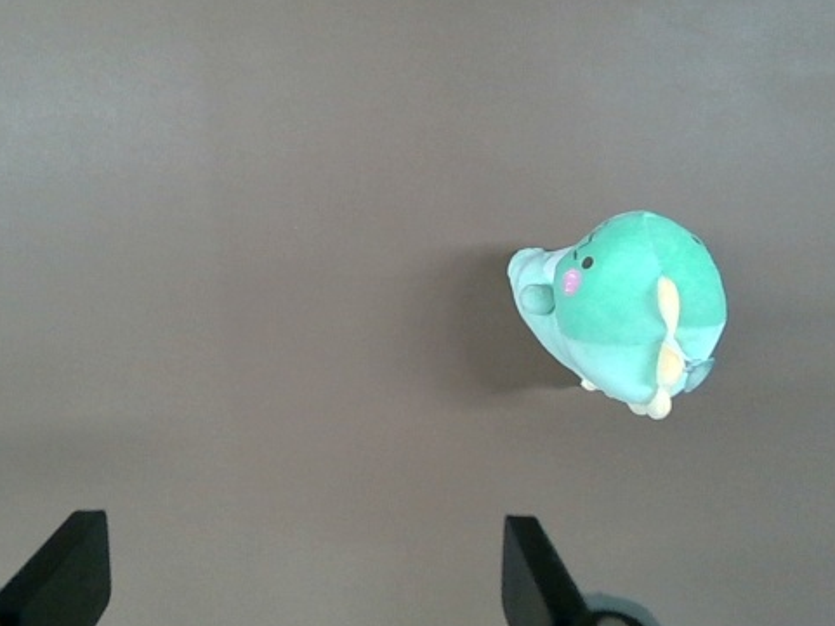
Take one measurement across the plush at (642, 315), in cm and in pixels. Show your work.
Actual size ≈ 11.2 cm
Endpoints: (578, 244), (702, 380)
Size in pixels = √((702 - 578)² + (380 - 244)²) = 184 px
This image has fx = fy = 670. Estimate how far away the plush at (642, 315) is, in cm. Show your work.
Depth = focal length · actual size / size in pixels = 670 · 11.2 / 184 = 40.8 cm
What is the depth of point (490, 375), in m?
0.595
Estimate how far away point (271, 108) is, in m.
0.566
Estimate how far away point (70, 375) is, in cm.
60.7
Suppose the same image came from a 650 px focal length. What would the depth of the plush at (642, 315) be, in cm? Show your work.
Depth = focal length · actual size / size in pixels = 650 · 11.2 / 184 = 39.6 cm
